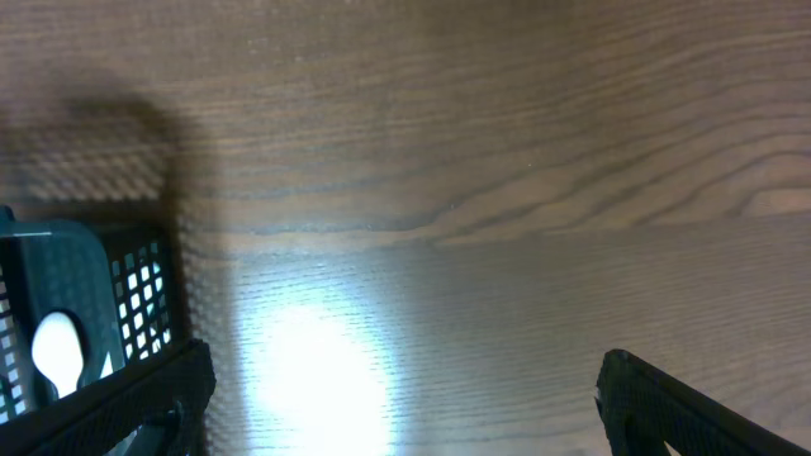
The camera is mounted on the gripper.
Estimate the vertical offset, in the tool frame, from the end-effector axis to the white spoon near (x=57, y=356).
13.5 cm down

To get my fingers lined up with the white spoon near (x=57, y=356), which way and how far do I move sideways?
24.8 cm left

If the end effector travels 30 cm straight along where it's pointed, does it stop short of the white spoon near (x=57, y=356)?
no

